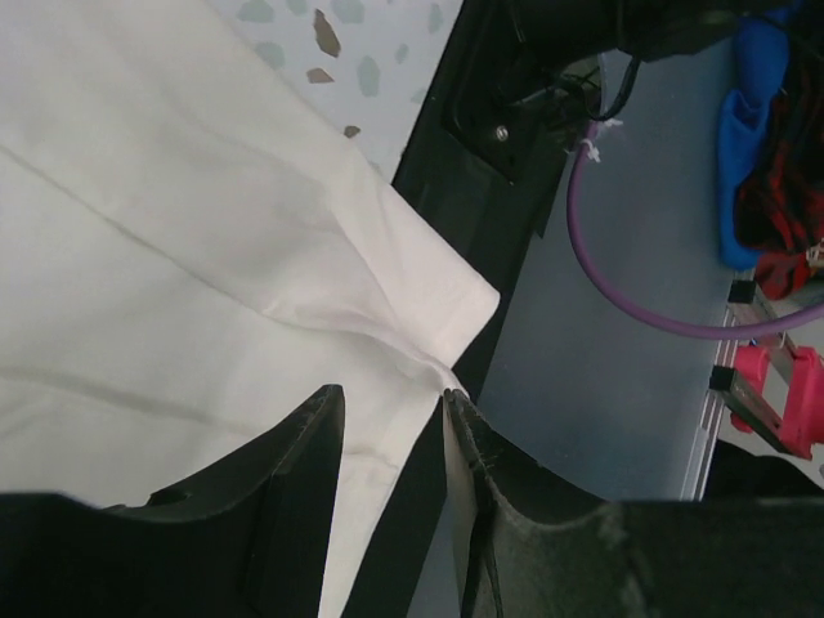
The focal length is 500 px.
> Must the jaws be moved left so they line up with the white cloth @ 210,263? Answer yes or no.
Yes.
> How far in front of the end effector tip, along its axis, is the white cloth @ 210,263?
2.9 in.
